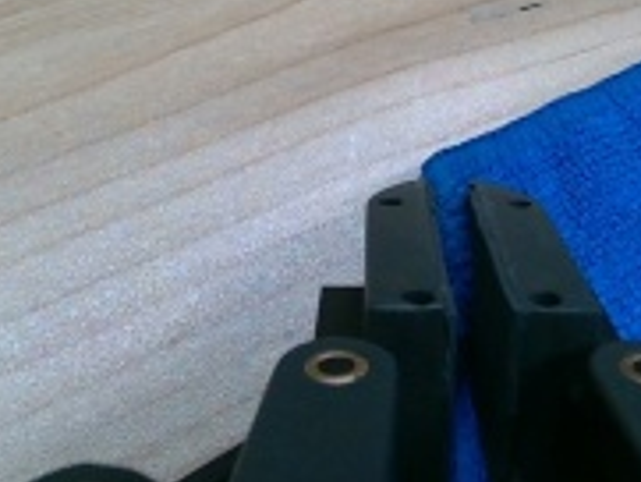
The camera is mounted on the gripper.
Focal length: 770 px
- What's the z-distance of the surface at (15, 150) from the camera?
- 11.6 cm.
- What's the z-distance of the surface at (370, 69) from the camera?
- 13.5 cm.
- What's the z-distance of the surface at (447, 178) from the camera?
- 11.7 cm.
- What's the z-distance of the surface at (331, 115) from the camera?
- 12.9 cm.
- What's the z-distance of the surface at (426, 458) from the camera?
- 7.7 cm.
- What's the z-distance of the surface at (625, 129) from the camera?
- 12.7 cm.
